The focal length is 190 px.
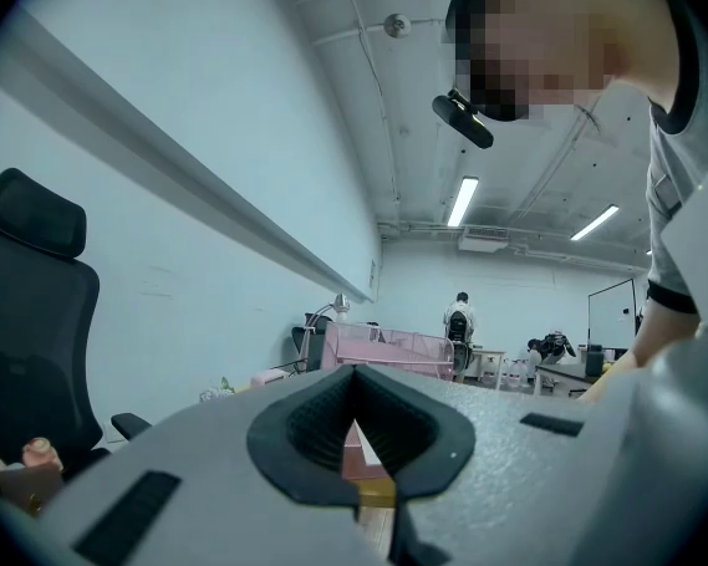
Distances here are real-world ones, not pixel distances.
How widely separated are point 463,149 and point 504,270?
3.12m

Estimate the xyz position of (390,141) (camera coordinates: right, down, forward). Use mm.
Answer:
(432, -1665, 1856)

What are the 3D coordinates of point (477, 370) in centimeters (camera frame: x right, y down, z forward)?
(270.3, 194.2, 354.1)

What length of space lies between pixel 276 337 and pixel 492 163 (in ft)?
11.89

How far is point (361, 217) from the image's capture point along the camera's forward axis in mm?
2767

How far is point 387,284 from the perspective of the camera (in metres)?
4.57

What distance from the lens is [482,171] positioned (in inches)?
93.94

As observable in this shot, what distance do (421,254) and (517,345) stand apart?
320.7 centimetres

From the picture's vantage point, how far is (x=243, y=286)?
1.02 meters

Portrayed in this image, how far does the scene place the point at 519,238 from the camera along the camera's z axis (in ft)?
11.06

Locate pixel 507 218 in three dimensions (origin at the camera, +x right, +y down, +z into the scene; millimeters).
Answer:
(3358, -1378, 3321)

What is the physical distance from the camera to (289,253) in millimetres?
1427

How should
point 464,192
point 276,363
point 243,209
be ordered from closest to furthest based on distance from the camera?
point 243,209
point 276,363
point 464,192

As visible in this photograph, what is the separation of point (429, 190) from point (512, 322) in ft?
11.61

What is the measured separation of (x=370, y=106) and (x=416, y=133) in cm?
76.1

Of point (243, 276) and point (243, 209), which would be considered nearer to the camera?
point (243, 209)

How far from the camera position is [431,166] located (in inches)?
97.69

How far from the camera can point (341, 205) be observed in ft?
6.52

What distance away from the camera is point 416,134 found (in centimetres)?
200.1

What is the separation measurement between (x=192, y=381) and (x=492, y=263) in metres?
5.34

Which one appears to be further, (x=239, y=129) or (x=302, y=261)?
(x=302, y=261)

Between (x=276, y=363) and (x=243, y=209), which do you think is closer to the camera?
(x=243, y=209)

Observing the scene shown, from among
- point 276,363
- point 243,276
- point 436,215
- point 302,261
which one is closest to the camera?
point 243,276
